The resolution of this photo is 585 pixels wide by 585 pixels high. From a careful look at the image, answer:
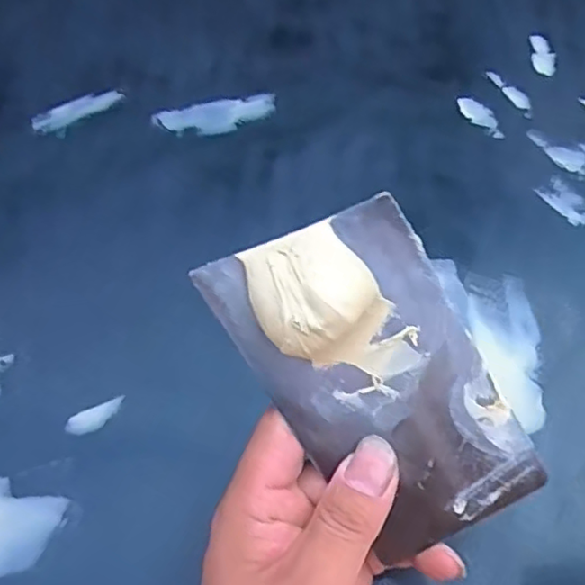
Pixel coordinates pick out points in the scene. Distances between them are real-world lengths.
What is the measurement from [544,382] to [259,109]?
0.25 metres

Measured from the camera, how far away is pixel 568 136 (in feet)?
1.35

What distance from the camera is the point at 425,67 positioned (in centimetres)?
44.3

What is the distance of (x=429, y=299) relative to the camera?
0.730ft

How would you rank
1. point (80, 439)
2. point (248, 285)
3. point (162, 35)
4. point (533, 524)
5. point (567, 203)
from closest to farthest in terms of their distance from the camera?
point (248, 285)
point (533, 524)
point (80, 439)
point (567, 203)
point (162, 35)

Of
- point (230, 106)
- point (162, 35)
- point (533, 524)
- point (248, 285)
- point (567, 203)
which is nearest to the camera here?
point (248, 285)

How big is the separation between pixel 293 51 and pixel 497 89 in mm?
147

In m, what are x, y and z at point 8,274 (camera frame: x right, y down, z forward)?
(-0.167, -0.010, 0.374)

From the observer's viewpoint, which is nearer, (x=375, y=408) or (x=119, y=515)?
(x=375, y=408)

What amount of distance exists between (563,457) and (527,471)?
8.1 cm

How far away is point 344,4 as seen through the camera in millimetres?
490

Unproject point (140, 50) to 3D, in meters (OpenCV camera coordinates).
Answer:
(-0.112, -0.179, 0.469)

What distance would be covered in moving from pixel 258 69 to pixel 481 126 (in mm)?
161

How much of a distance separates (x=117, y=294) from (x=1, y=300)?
66mm

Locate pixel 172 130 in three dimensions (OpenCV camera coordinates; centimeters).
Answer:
(-8.0, -10.8, 42.1)

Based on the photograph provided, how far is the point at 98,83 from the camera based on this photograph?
453 millimetres

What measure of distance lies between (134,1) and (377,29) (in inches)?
7.66

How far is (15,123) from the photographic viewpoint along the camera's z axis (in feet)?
1.39

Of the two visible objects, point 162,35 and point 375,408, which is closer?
point 375,408

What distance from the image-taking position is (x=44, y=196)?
1.306 ft

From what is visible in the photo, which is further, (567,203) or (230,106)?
(230,106)

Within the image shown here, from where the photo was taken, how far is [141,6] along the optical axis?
0.50 m

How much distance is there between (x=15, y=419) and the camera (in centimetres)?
32.7
